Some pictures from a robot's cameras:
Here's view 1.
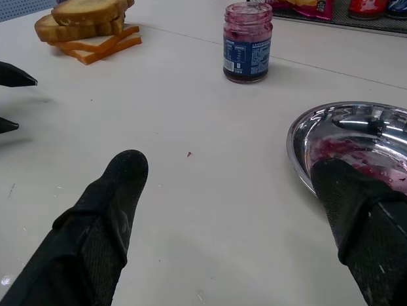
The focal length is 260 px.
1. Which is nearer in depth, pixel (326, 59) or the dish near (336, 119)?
In this photo, of pixel (326, 59) and the dish near (336, 119), the one closer to the camera is the dish near (336, 119).
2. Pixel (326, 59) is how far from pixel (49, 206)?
The distance of pixel (49, 206) from pixel (326, 59) is about 365 millimeters.
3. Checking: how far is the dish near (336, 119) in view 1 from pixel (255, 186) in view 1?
From the dish near (336, 119) in view 1 to pixel (255, 186) in view 1 it is 102 millimeters.
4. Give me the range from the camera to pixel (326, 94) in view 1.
Along the camera's viewing axis, pixel (326, 94) in view 1 is 287 millimeters out.
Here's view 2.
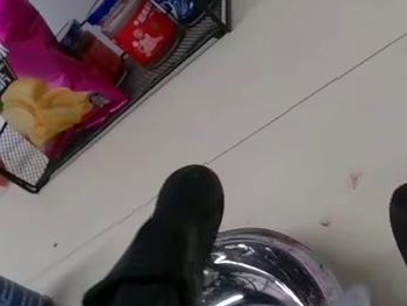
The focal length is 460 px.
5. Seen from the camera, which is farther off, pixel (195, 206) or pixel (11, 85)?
Seen from the camera, of pixel (195, 206) and pixel (11, 85) the further one is pixel (11, 85).
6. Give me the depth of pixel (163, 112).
Seen from the camera, pixel (163, 112) lies at a depth of 392 millimeters.
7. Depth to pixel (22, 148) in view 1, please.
From the lens, pixel (22, 148) in view 1 is about 249 millimeters away.
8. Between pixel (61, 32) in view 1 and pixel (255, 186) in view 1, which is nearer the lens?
Comparing how far pixel (255, 186) in view 1 and pixel (61, 32) in view 1 are from the camera, the nearer is pixel (255, 186) in view 1.
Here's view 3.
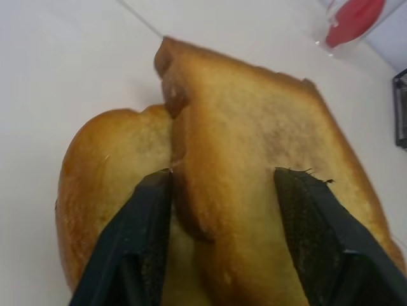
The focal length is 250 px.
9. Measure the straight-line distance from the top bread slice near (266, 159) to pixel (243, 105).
The distance separating the top bread slice near (266, 159) and pixel (243, 105) is roughly 31 millimeters.
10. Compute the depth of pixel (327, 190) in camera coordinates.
Pixel (327, 190) is at a depth of 81 millimeters.
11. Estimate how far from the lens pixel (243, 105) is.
Pixel (243, 105) appears at a camera distance of 125 millimeters.
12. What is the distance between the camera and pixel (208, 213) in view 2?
From where the picture was taken, pixel (208, 213) in view 2 is about 96 millimeters away.
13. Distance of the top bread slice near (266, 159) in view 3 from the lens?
The top bread slice near (266, 159) in view 3 is at a depth of 112 millimeters.
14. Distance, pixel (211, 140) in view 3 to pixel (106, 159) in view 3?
A string stretched from pixel (211, 140) in view 3 to pixel (106, 159) in view 3 would measure 42 millimeters.
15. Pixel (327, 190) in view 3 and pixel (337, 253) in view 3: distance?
Measured in 3D, the distance from pixel (327, 190) in view 3 to pixel (337, 253) in view 3 is 24 millimeters.
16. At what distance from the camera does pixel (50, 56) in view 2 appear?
Relative to the camera, pixel (50, 56) in view 2 sits at a depth of 456 millimeters.
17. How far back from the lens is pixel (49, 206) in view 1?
Along the camera's viewing axis, pixel (49, 206) in view 1 is 198 millimeters out.
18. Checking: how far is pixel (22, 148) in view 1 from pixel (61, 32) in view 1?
From pixel (22, 148) in view 1 to pixel (61, 32) in view 1 it is 230 millimeters.
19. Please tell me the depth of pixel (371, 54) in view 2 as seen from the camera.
The distance from the camera to pixel (371, 54) in view 2 is 221 millimeters.
